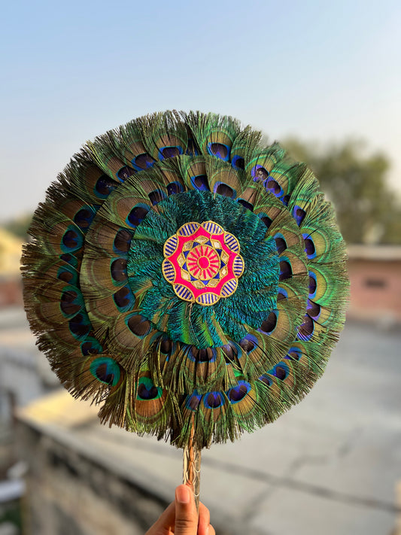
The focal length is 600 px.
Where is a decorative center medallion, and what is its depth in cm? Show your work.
Position in the image: (202, 262)
Endpoints: (185, 223), (218, 299)
Size in the image = √((218 − 185)² + (299 − 223)²) = 83 px
Real size ≈ 8.3 cm
Depth = focal length × real size / size in the image = 600 × 8.3 / 83 = 60.0 cm
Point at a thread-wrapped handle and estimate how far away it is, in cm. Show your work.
Position in the image: (192, 468)
Endpoints: (191, 433), (196, 509)
Size in the image = √((196 − 191)² + (509 − 433)²) = 76 px
Real size ≈ 8.1 cm
Depth = focal length × real size / size in the image = 600 × 8.1 / 76 = 63.9 cm
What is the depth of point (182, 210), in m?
0.604
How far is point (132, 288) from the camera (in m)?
0.596
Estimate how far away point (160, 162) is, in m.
0.611
